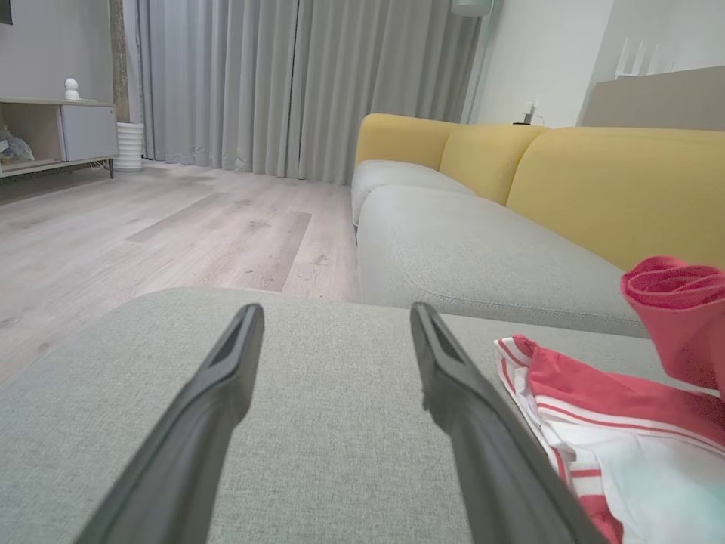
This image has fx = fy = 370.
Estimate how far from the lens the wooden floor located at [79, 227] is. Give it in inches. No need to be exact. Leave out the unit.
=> 59
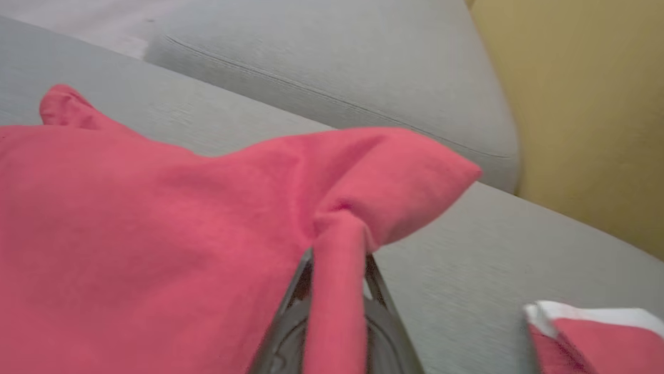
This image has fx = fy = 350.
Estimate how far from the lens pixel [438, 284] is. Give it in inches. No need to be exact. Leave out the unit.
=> 8
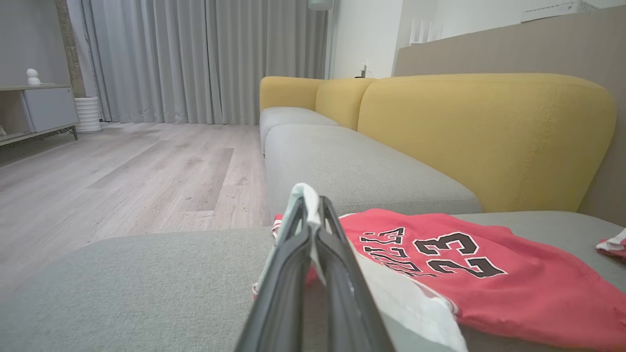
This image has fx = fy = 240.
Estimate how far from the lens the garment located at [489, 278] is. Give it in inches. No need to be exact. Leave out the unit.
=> 10
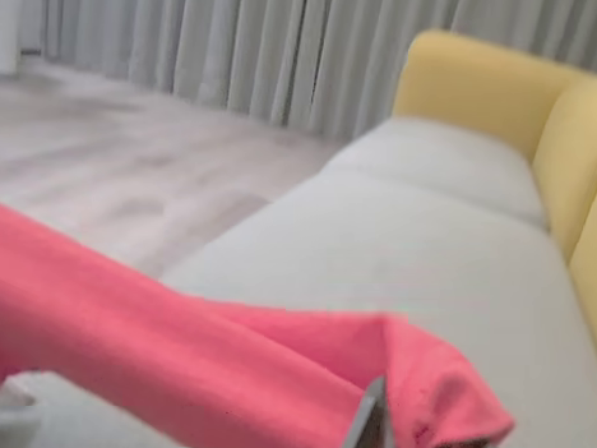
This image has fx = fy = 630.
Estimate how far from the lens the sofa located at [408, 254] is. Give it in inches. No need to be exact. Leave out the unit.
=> 34
